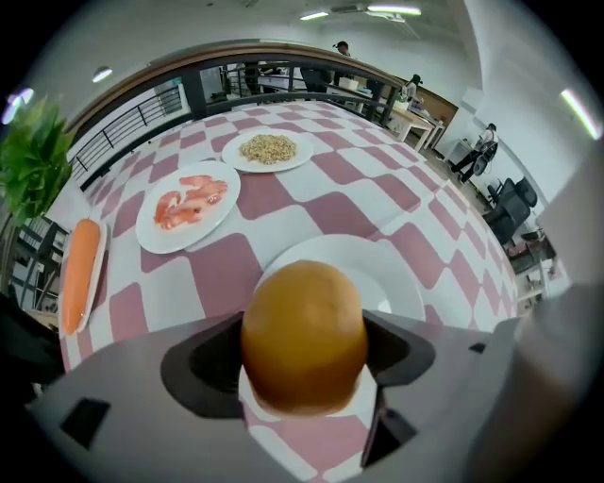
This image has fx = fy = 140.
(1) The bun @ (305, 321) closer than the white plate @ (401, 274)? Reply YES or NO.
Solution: YES.
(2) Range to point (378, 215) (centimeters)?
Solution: Roughly 17.7 cm.
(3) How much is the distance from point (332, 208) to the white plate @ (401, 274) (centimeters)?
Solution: Roughly 11.2 cm.
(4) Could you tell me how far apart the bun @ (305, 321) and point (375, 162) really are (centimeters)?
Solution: Roughly 30.2 cm.
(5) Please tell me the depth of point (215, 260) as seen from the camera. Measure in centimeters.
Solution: Roughly 13.0 cm.
